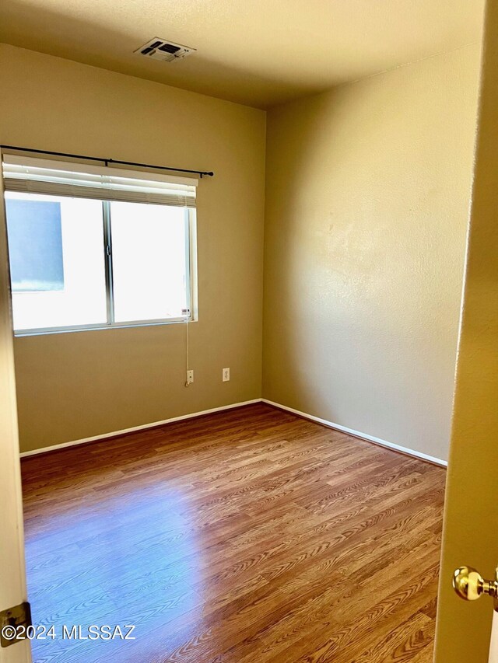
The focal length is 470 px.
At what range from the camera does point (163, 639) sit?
67.0 inches

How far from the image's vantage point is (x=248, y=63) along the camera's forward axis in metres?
3.09

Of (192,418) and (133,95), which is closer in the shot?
(133,95)

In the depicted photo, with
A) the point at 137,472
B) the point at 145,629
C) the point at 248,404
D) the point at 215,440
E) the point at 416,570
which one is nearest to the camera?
the point at 145,629

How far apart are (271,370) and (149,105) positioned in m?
2.43

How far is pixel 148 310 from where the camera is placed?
12.3ft

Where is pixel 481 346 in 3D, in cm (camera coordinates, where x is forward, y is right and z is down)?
(77, 38, 2)

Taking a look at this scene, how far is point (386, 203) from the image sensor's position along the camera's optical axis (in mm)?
3289

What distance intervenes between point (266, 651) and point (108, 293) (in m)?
2.56

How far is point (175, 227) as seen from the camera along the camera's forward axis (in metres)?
3.82

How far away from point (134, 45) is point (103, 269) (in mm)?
1462

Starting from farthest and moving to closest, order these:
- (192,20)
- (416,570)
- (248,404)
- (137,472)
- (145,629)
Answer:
(248,404) → (137,472) → (192,20) → (416,570) → (145,629)

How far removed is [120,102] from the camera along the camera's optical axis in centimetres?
333

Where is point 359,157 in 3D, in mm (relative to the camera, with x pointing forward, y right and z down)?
(3432, 803, -1271)

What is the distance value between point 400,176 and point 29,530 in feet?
10.1

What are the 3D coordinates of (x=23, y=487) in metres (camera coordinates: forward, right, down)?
(2.77, -1.33, 0.92)

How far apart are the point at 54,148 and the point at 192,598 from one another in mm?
2780

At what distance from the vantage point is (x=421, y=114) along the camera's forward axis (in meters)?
3.03

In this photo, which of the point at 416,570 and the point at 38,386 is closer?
the point at 416,570

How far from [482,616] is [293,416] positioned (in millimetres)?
3307

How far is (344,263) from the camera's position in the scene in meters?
3.62

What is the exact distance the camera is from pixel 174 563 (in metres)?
2.14

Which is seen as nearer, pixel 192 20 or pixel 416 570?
pixel 416 570
